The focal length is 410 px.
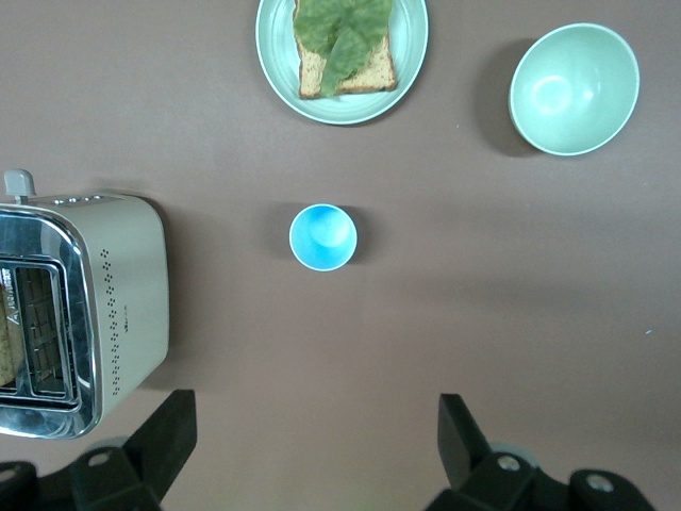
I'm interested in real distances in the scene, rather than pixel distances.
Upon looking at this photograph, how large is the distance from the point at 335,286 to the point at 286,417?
8.63 inches

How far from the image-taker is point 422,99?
1.654 ft

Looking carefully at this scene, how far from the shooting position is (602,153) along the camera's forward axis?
19.94 inches

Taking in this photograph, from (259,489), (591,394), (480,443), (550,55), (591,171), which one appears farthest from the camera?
(259,489)

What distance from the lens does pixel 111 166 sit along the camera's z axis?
54.4cm

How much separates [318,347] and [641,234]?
0.451 m

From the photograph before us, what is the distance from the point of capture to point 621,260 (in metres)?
0.535

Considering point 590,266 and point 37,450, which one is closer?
point 590,266

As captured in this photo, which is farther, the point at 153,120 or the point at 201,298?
the point at 201,298

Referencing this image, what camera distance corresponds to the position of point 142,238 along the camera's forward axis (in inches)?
19.42

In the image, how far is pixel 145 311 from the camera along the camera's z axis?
1.643 ft

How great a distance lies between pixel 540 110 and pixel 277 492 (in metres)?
0.663

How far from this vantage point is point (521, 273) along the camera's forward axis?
546 millimetres

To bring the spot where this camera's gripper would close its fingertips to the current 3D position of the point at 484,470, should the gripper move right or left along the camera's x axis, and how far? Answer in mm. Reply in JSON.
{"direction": "right", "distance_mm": 46}

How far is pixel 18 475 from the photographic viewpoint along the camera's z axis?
0.327 feet

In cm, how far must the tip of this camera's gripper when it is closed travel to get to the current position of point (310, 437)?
50.3

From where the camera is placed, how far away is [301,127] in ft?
1.706

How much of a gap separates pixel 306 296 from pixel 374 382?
0.160 meters

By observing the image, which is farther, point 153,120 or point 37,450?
point 37,450

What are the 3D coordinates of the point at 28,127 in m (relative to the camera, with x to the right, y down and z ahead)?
(-0.416, -0.175, 0.539)

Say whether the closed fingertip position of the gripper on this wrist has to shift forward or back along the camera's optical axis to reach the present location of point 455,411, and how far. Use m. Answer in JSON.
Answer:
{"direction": "back", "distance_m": 0.031}

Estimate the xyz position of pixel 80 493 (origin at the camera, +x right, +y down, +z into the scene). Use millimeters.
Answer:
(-60, 53, 93)

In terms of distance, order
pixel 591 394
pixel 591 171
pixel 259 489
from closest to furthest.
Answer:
pixel 591 171
pixel 591 394
pixel 259 489

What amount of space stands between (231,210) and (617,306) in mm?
533

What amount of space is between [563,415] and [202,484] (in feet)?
1.846

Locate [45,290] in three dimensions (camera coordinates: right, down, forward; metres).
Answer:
(-0.308, 0.031, 0.421)

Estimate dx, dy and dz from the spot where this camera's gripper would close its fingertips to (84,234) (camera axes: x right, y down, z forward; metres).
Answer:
(-0.243, -0.087, 0.235)
